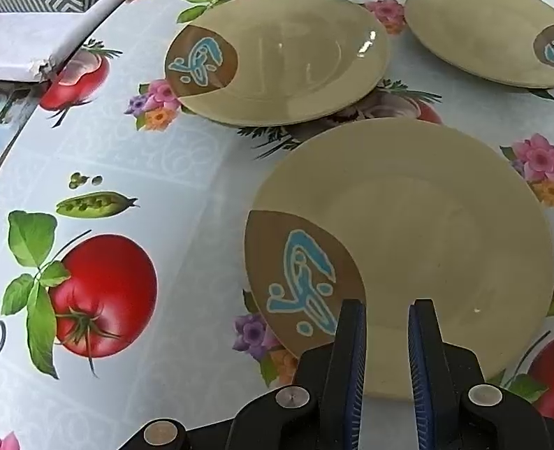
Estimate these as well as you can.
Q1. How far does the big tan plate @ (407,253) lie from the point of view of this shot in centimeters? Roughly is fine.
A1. 20 cm

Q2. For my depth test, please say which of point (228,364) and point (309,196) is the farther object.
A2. point (309,196)

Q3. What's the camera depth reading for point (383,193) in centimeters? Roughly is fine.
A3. 22 cm

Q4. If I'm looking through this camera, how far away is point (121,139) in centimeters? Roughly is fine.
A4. 26 cm

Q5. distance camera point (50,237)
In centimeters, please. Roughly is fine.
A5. 23 cm

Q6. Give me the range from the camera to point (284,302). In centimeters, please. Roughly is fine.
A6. 18 cm

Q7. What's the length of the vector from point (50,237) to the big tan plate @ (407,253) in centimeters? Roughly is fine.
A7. 20 cm

